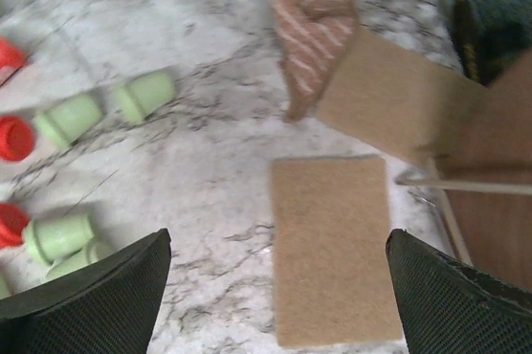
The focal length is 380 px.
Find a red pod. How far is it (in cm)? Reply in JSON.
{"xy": [0, 227], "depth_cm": 26.5}
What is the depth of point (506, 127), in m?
0.258
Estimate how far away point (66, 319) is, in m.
0.077
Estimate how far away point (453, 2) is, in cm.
37.3
